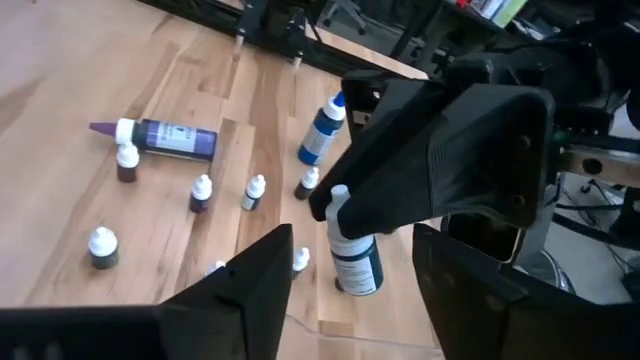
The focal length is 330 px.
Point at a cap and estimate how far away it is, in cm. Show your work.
Location: (103, 241)
Endpoints: (102, 227), (102, 256)
Span in pixels = 256 − 227 = 29 px
Physical span ≈ 2.2 cm
Distance = focal length × physical span / span in pixels = 330 × 2.2 / 29 = 25.0 cm
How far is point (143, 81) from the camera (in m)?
0.417
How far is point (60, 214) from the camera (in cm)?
27.6
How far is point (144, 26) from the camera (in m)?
0.493
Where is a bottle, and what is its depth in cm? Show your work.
Location: (327, 123)
Endpoints: (313, 122), (335, 134)
Span in pixels = √((335 − 313)² + (134 − 122)²) = 25 px
Physical span ≈ 3.1 cm
Distance = focal length × physical span / span in pixels = 330 × 3.1 / 25 = 40.9 cm
